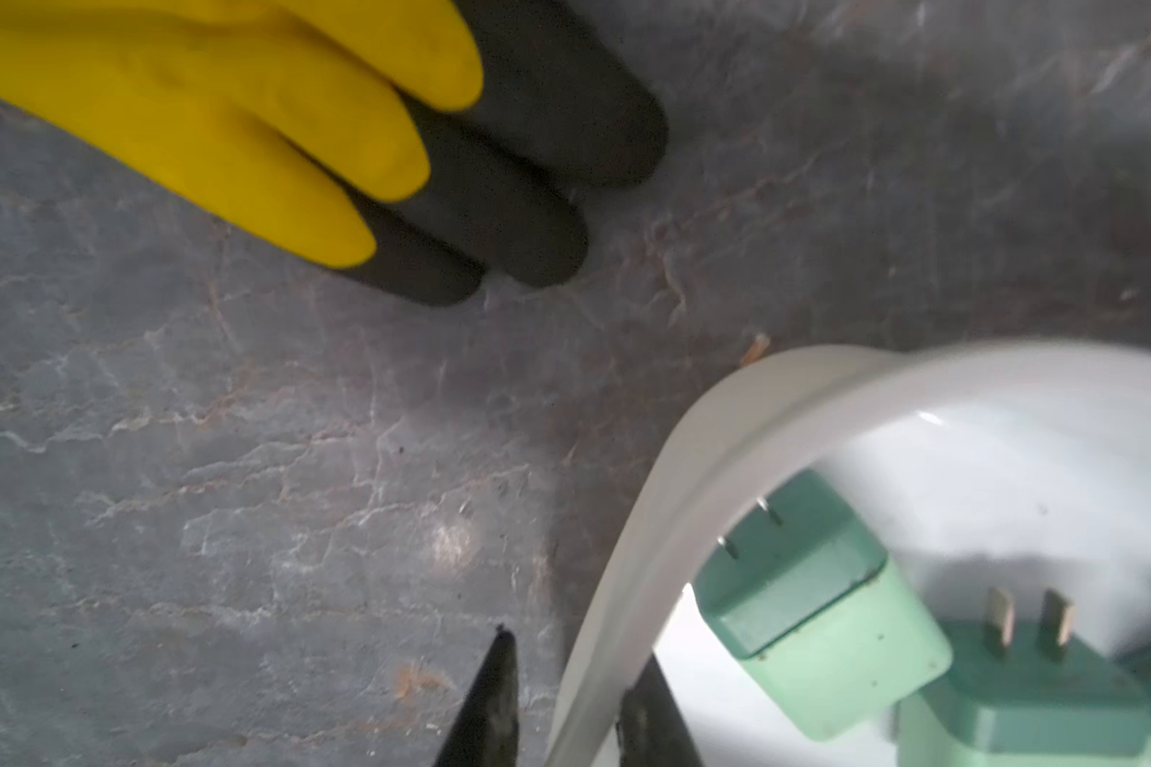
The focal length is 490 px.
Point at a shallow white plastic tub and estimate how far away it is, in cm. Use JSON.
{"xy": [1034, 466], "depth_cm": 11.8}
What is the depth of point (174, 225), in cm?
12.3
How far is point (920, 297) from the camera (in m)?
0.12
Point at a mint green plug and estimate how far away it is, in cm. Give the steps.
Location: (808, 601)
Opposite edges: (746, 670), (888, 556)
Apparent span = sqrt((888 - 746)^2 + (670 - 556)^2) = 182 px
Physical span ≈ 3.7 cm
Depth = focal length * physical span / apparent span = 490 * 3.7 / 182 = 10.0 cm
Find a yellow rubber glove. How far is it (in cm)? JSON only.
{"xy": [196, 75], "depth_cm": 9.3}
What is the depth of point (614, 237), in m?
0.12
